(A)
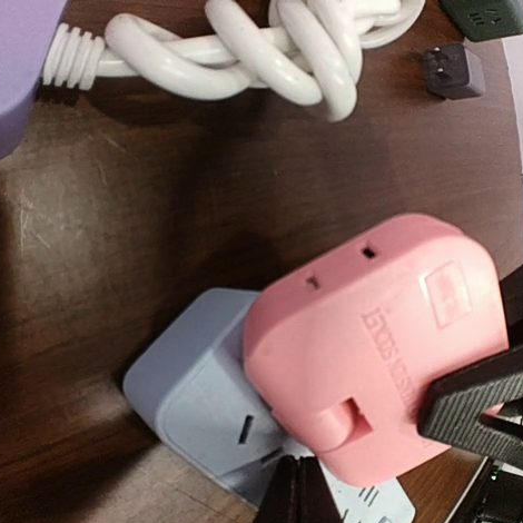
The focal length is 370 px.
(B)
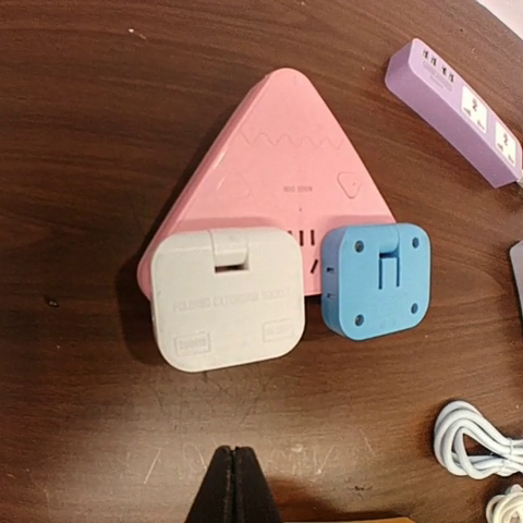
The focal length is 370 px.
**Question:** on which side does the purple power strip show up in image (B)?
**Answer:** right

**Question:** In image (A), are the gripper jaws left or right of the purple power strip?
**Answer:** right

